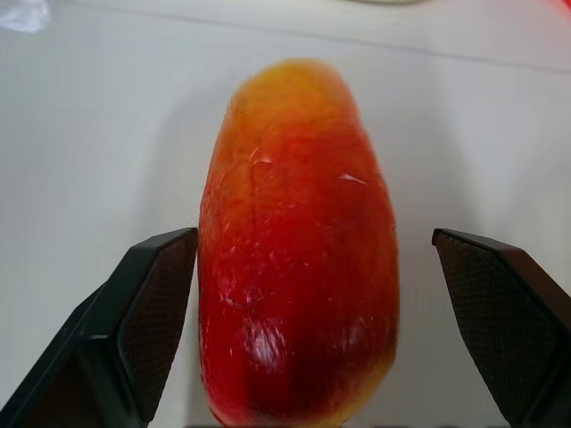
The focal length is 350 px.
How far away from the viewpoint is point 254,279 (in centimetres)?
6.9

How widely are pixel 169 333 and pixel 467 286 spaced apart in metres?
0.070

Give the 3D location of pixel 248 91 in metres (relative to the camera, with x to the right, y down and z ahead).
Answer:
(-0.011, -0.035, 0.098)

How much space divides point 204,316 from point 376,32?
0.171 meters

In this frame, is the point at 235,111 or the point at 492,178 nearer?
the point at 235,111

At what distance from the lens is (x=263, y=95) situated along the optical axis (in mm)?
91

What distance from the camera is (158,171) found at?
0.438 feet

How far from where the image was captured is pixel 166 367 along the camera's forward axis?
77mm

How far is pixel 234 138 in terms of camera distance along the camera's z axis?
89 mm

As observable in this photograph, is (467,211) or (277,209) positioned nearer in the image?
(277,209)

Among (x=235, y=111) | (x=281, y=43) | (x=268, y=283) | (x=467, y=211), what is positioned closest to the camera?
(x=268, y=283)

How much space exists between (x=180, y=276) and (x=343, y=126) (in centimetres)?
5.5

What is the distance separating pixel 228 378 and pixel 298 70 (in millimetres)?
79

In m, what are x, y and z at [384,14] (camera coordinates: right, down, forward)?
(0.053, -0.110, 0.190)

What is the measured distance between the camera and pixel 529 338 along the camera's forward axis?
0.063 meters

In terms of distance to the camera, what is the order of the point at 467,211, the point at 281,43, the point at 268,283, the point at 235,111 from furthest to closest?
1. the point at 281,43
2. the point at 467,211
3. the point at 235,111
4. the point at 268,283

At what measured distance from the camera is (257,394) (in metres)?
0.066

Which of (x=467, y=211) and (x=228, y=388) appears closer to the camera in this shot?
(x=228, y=388)

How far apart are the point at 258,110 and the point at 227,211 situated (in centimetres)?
2.9

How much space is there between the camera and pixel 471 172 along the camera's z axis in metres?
0.139

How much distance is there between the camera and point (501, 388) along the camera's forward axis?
0.070m

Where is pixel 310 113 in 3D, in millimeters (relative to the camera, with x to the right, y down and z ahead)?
(6, -25, 87)
